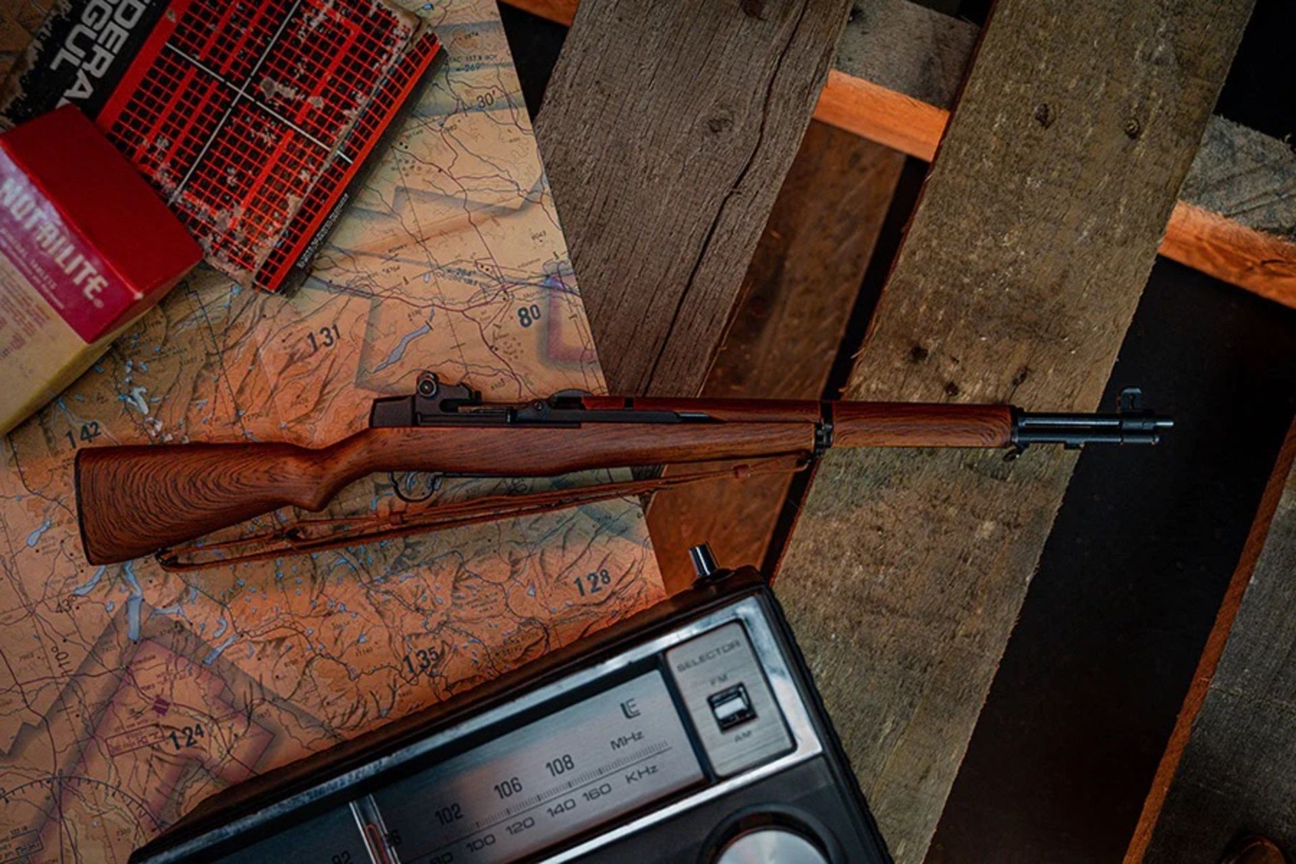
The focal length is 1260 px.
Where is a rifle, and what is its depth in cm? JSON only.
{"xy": [511, 449], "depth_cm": 44.6}
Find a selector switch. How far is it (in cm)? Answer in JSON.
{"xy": [729, 700], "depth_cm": 38.5}
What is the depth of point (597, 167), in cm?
47.2
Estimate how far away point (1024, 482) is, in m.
0.473
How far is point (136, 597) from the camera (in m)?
0.466
